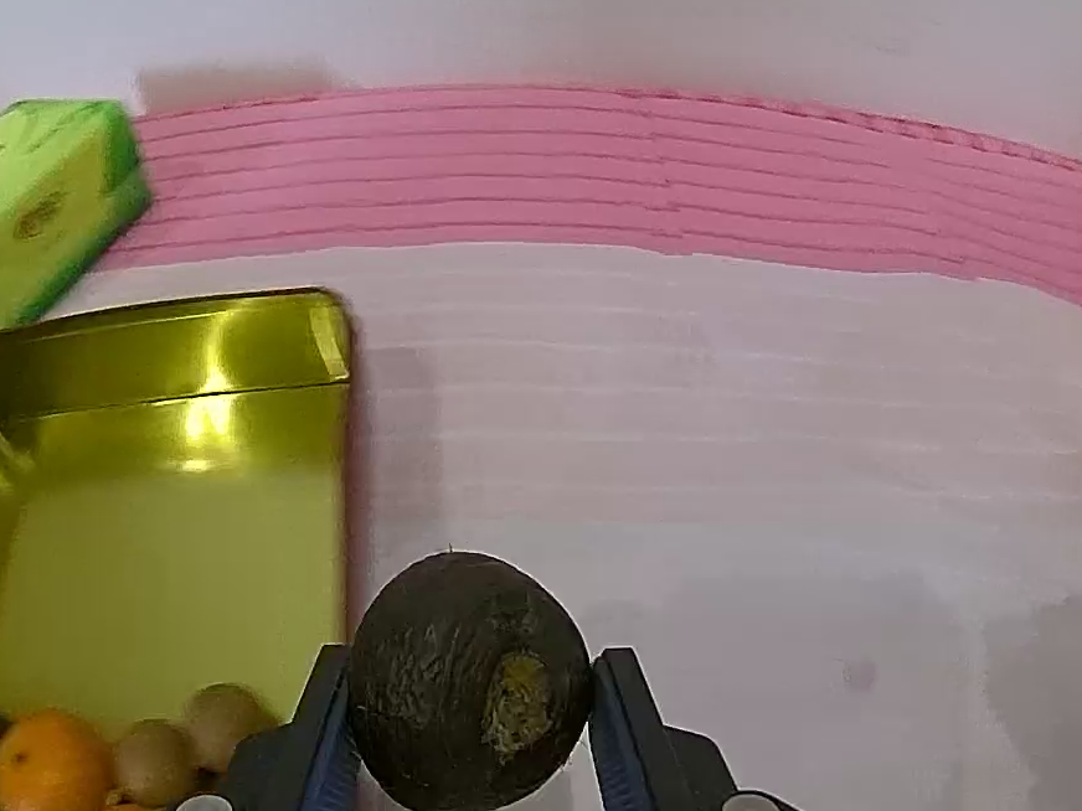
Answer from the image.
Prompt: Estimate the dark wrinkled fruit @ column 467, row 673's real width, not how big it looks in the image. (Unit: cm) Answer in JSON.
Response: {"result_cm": 4}

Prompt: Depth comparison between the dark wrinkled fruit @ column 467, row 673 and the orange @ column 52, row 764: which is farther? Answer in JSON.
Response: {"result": "orange"}

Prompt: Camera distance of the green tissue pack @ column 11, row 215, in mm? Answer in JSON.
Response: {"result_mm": 268}

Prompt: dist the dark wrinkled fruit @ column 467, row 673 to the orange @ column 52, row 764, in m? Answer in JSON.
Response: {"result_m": 0.14}

